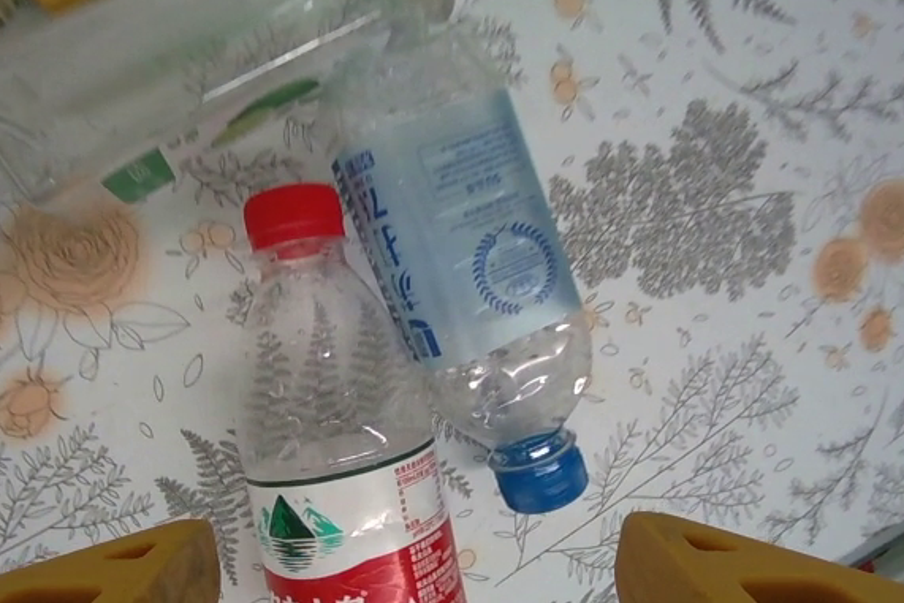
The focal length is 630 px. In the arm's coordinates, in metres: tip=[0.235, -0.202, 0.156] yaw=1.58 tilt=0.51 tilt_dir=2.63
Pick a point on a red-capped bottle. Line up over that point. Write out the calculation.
Red-capped bottle: pixel (336, 475)
Spot straight below the gripper: (336, 437)
Error right in the image ≈ 0.000 m
Error up in the image ≈ -0.010 m
Image right, in the arm's axes = (cos(yaw), sin(yaw)) = (cos(1.58), sin(1.58)) = (-0.009, 1.000)
Image up, in the arm's axes = (-sin(yaw), cos(yaw)) = (-1.000, -0.009)
Move = error right × image right + error up × image up = 0.000 × (-0.009, 1.000) + (-0.010) × (-1.000, -0.009) = (0.010, 0.000) m
Goal = tip + move = (0.235, -0.202) + (0.010, 0.000) = (0.245, -0.202) m
Distance to move = √(0.010² + 0.000²) = 0.010 m
Lined up to begin with (within 0.02 m)? 0.010 < 0.02, so yes
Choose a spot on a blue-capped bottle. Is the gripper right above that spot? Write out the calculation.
Blue-capped bottle: pixel (459, 274)
Spot straight below the gripper: (336, 437)
Error right in the image ≈ 0.039 m
Error up in the image ≈ 0.047 m
Image right, in the arm's axes = (cos(yaw), sin(yaw)) = (cos(1.58), sin(1.58)) = (-0.009, 1.000)
Image up, in the arm's axes = (-sin(yaw), cos(yaw)) = (-1.000, -0.009)
Move = error right × image right + error up × image up = 0.039 × (-0.009, 1.000) + 0.047 × (-1.000, -0.009) = (-0.047, 0.039) m
Goal = tip + move = (0.235, -0.202) + (-0.047, 0.039) = (0.188, -0.163) m
Distance to move = √((-0.047)² + 0.039²) = 0.061 m
Lined up (within 0.02 m)? 0.061 ≥ 0.02, so no
